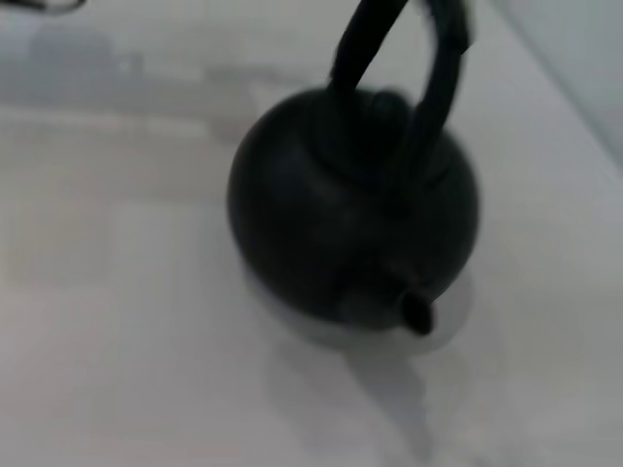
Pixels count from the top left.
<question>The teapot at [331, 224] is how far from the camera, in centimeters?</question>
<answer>approximately 26.6 centimeters</answer>
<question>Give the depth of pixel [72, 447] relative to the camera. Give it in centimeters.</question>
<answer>approximately 25.1 centimeters</answer>
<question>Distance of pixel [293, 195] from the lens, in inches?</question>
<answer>approximately 10.8 inches</answer>
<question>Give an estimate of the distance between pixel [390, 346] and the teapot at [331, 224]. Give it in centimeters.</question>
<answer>approximately 9.3 centimeters</answer>
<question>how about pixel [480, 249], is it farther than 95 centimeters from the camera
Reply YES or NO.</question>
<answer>NO</answer>
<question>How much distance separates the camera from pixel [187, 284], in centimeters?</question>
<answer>approximately 32.0 centimeters</answer>
